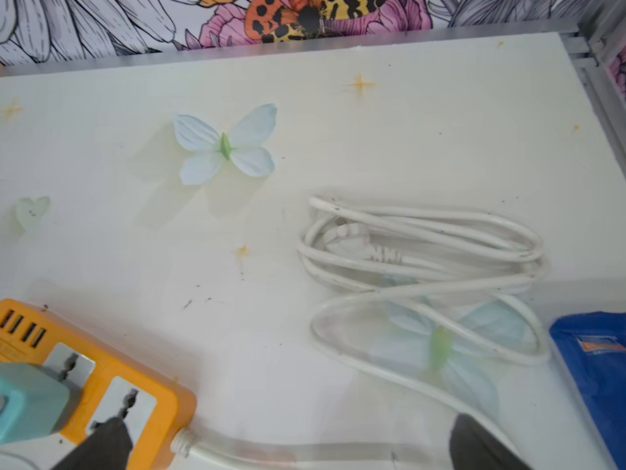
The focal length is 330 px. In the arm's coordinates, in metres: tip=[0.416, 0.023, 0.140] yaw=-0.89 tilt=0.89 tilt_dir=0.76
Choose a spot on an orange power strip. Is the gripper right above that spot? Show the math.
Orange power strip: at (21, 333)
Where the gripper would land: (308, 414)
Gap right in the picture ≈ -0.200 m
Gap up in the picture ≈ 0.047 m
Picture right, in the arm's axes = (cos(yaw), sin(yaw)) = (cos(-0.89), sin(-0.89)) = (0.629, -0.777)
Picture up, in the arm's axes = (-sin(yaw), cos(yaw)) = (0.777, 0.629)
Move = gap right × picture right + gap up × picture up = -0.200 × (0.629, -0.777) + 0.047 × (0.777, 0.629) = (-0.089, 0.185) m
Target = tip + move = (0.416, 0.023) + (-0.089, 0.185) = (0.327, 0.208) m
Length of the move = √((-0.089)² + 0.185²) = 0.205 m
Lined up (within 0.02 m)? 0.205 ≥ 0.02, so no
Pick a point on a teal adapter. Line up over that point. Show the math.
Teal adapter: at (27, 395)
Where the gripper would land: (308, 414)
Gap right in the picture ≈ -0.145 m
Gap up in the picture ≈ 0.008 m
Picture right, in the arm's axes = (cos(yaw), sin(yaw)) = (cos(-0.89), sin(-0.89)) = (0.629, -0.777)
Picture up, in the arm's axes = (-sin(yaw), cos(yaw)) = (0.777, 0.629)
Move = gap right × picture right + gap up × picture up = -0.145 × (0.629, -0.777) + 0.008 × (0.777, 0.629) = (-0.085, 0.118) m
Target = tip + move = (0.416, 0.023) + (-0.085, 0.118) = (0.331, 0.141) m
Length of the move = √((-0.085)² + 0.118²) = 0.145 m
Lined up to begin with (within 0.02 m)? 0.145 ≥ 0.02, so no
